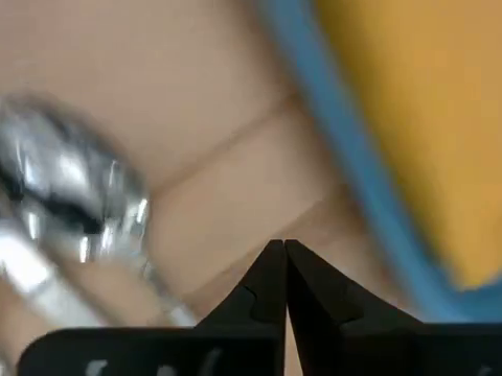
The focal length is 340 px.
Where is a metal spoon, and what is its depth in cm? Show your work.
Pixel: (75, 192)
Endpoints: (56, 250), (134, 171)
Size in the image = √((134 − 56)² + (250 − 171)²) = 111 px
Actual size ≈ 4.2 cm
Distance = focal length × actual size / size in the image = 340 × 4.2 / 111 = 12.9 cm
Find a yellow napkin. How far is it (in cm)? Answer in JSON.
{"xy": [446, 104], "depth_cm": 15.0}
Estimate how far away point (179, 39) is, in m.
0.135
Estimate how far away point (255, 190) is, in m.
0.147
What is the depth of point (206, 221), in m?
0.145
